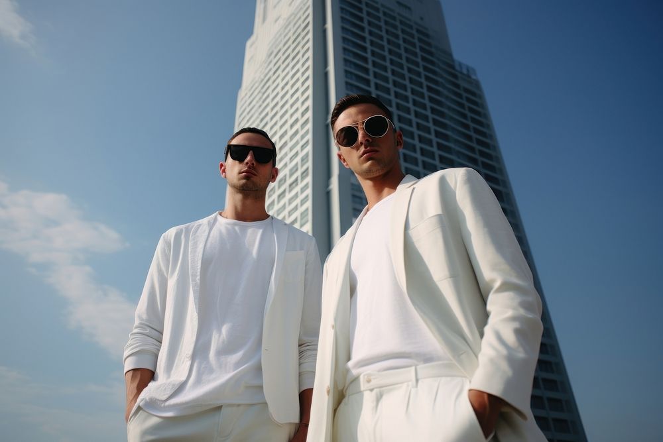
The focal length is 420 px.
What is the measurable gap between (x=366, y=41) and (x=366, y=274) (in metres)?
52.4

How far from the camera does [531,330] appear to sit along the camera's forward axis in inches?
62.3

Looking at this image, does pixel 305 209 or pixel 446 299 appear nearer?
pixel 446 299

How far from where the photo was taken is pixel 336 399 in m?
2.11

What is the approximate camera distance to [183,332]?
272 cm

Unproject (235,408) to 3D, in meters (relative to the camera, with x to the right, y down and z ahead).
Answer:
(-0.55, 1.07, 2.37)

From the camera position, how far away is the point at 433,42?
193ft

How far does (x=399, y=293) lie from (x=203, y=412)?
1318mm

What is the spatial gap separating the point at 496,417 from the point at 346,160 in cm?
196

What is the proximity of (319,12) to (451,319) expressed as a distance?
52.8 meters

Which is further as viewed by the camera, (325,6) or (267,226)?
(325,6)

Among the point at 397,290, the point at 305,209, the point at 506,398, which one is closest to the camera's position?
the point at 506,398

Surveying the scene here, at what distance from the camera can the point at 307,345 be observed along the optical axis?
2885 mm

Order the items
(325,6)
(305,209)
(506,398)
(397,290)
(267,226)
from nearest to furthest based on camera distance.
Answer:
(506,398) < (397,290) < (267,226) < (305,209) < (325,6)

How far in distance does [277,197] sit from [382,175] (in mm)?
42360

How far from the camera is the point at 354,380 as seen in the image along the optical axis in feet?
6.64

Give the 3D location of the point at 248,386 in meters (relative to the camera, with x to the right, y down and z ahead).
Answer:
(-0.49, 0.98, 2.46)

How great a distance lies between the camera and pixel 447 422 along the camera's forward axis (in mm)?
1460

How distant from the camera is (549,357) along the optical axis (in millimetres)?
44281

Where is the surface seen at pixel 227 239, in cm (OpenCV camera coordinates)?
(-78, 14, 312)

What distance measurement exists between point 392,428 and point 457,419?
310 millimetres

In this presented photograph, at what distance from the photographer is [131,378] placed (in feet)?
8.40

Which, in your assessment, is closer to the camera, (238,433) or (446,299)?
(446,299)
